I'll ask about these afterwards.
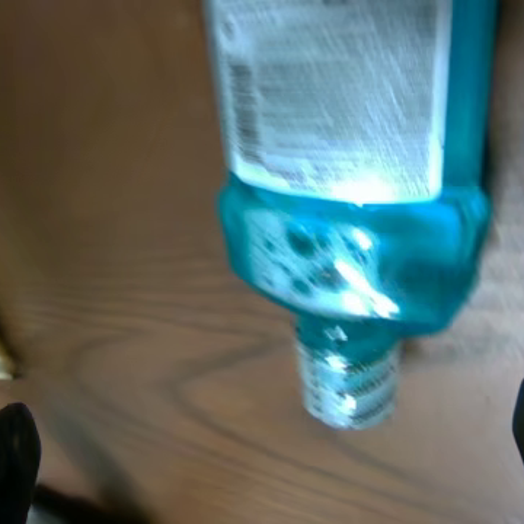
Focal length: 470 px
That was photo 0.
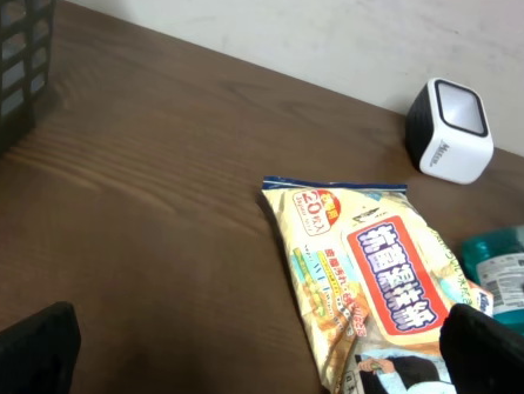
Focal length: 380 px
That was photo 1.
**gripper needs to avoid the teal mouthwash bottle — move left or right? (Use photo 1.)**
Left.

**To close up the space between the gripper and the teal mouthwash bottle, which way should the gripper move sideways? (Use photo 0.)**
Right.

